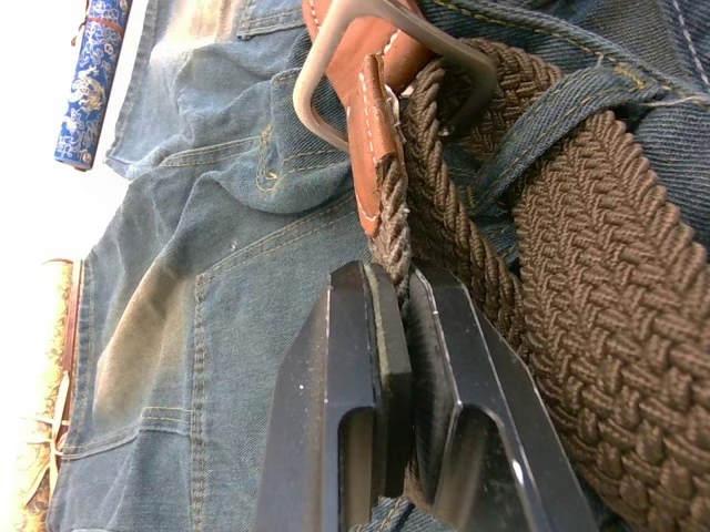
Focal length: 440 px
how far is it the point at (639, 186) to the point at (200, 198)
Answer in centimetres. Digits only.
22.7
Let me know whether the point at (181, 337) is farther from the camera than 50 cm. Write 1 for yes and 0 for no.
0
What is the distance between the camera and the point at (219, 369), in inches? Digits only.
8.8
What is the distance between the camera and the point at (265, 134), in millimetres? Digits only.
226
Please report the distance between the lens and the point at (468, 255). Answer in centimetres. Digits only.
9.4
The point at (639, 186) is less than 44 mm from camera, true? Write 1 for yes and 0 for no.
0
